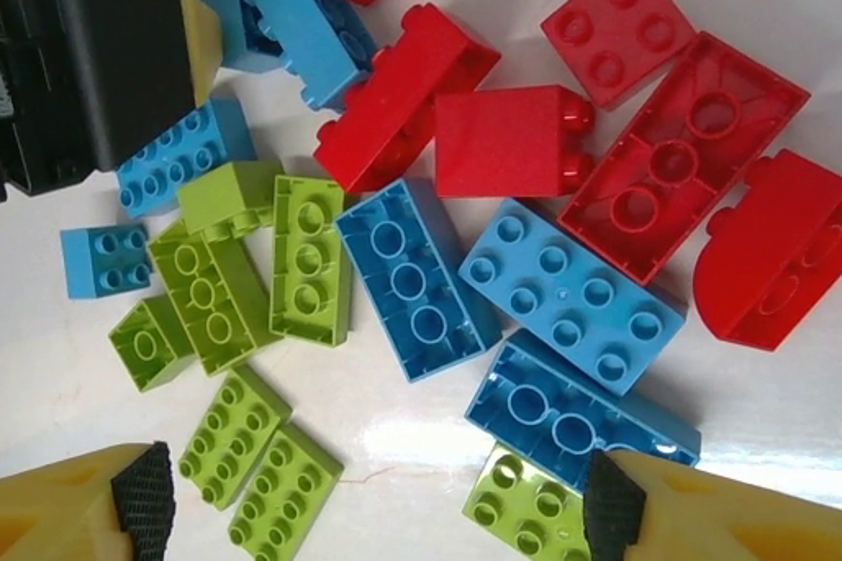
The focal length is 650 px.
Input: Moving leftward in the image from the small light blue lego at pixel (207, 140), is the gripper heading toward or away from the long light blue lego at pixel (400, 238)?
Output: Away from.
Input: To tow the small light blue lego at pixel (207, 140) farther from the long light blue lego at pixel (400, 238), which way should the robot drag it, right or left?
Output: Left.
